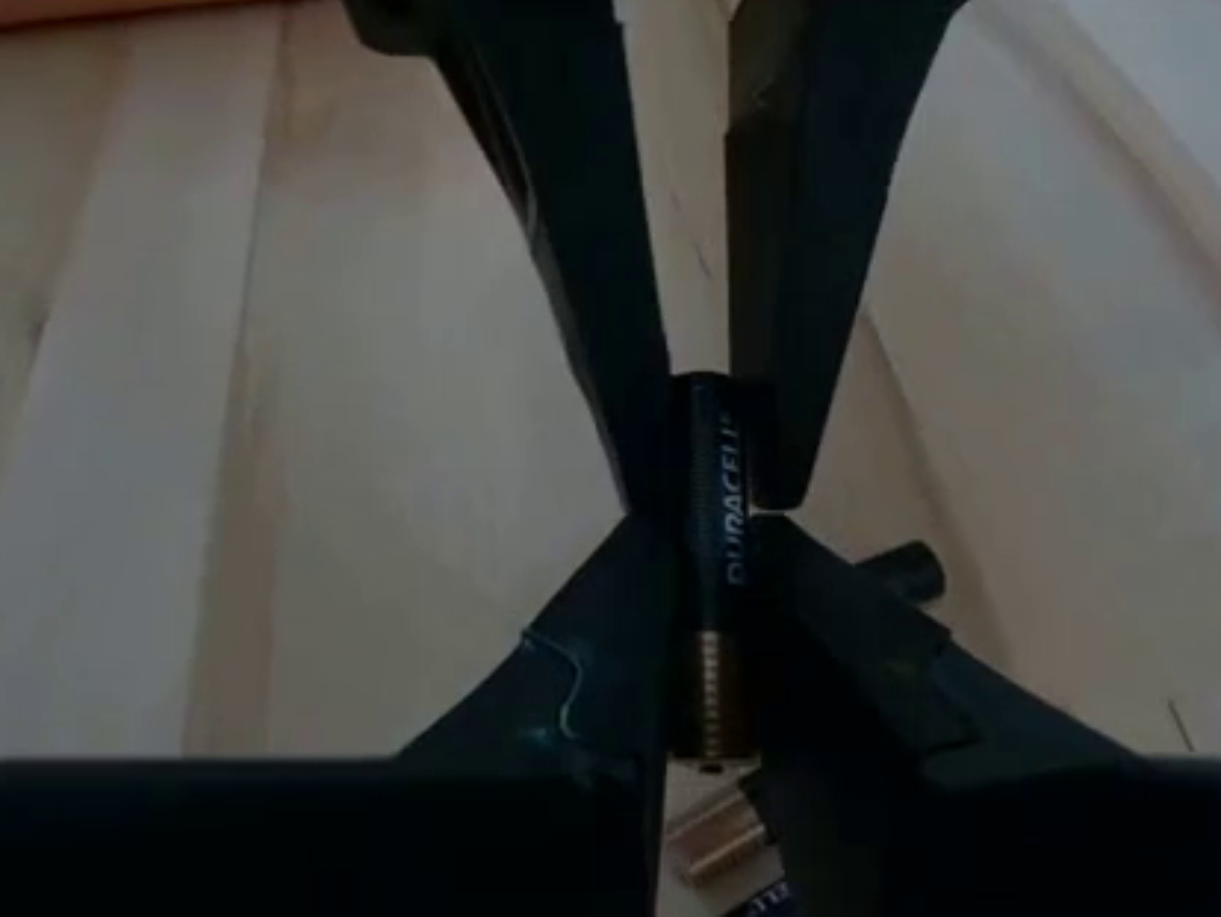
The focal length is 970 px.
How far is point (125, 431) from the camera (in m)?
0.201
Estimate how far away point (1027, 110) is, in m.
0.247
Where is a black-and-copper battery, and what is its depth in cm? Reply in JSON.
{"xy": [709, 738], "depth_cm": 9.4}
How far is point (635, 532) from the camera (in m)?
0.099
